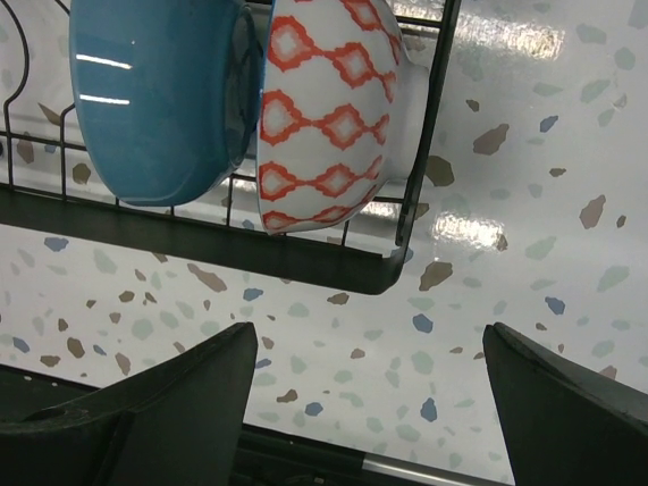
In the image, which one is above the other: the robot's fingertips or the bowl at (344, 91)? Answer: the bowl at (344, 91)
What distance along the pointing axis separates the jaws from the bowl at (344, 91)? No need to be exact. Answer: 6 centimetres
